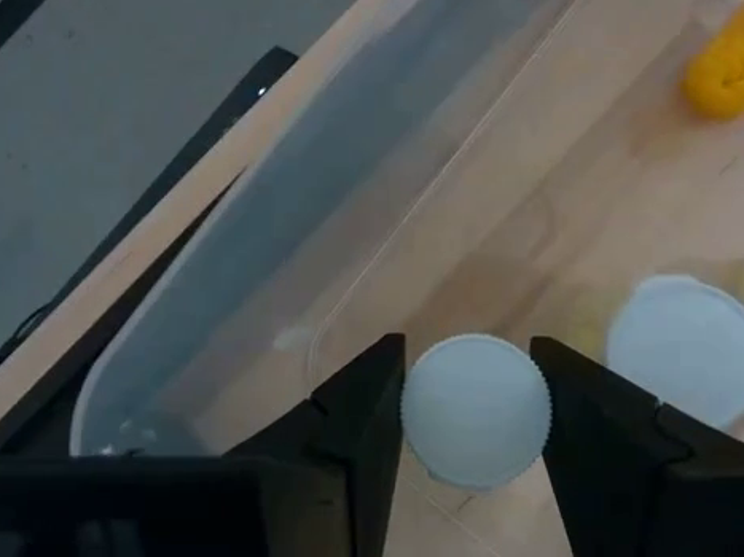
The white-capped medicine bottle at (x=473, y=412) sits 9 cm from the camera.
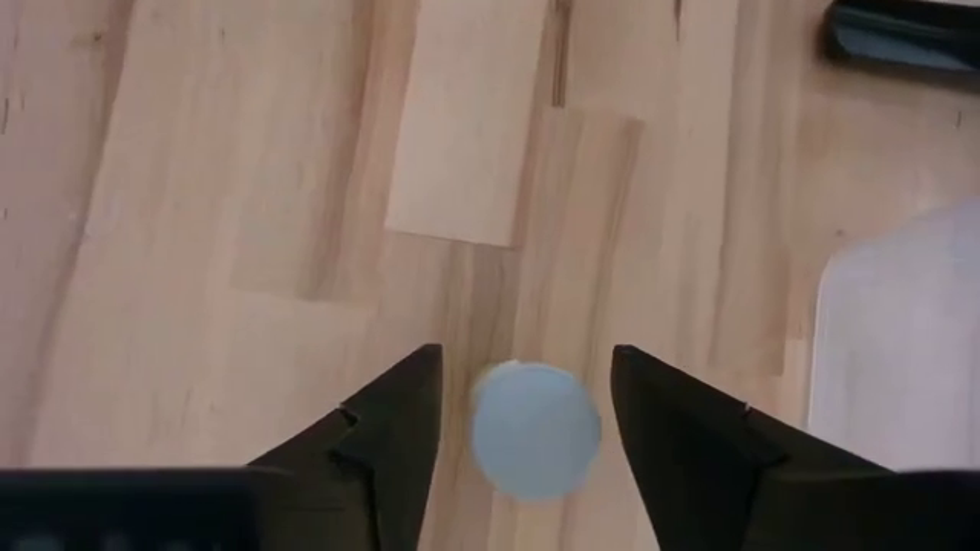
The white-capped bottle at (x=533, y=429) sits 10 cm from the camera.
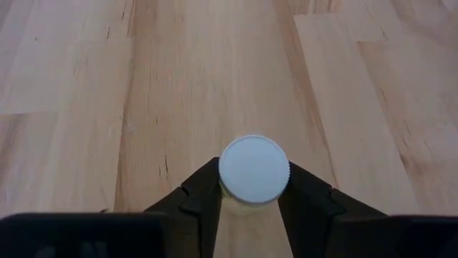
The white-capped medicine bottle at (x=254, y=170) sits 8 cm from the camera.
